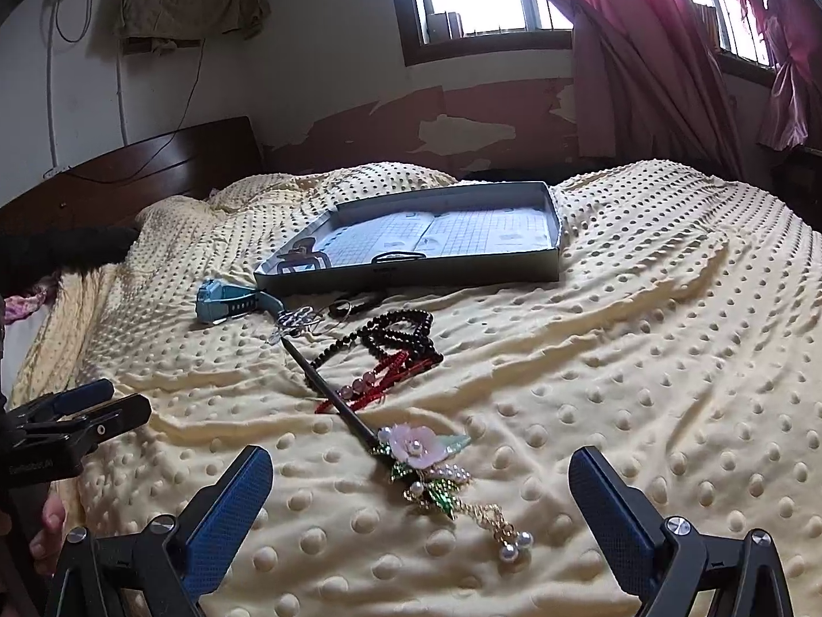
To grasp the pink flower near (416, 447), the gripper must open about 1.0 inches.
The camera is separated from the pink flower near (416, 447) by 5.8 inches.
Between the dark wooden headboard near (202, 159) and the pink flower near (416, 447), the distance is 65.2 inches.
